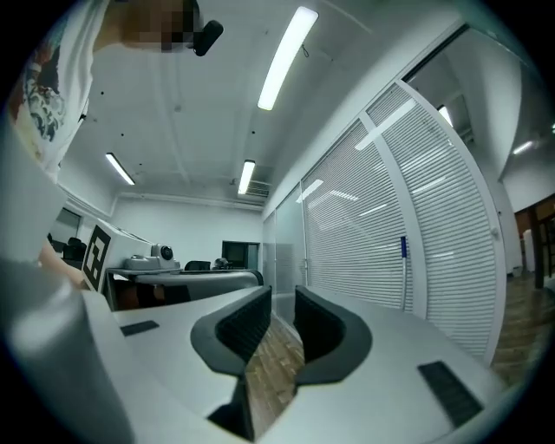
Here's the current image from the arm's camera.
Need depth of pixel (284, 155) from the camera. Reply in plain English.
Depth: 2.77 metres.
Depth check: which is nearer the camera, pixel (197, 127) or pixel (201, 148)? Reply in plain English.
Going with pixel (197, 127).
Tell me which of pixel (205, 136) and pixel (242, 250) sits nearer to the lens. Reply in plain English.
Pixel (205, 136), by the look of it.
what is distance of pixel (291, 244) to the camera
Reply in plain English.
That's 2.12 metres.
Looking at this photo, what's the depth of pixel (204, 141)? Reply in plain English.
2.40 metres from the camera.
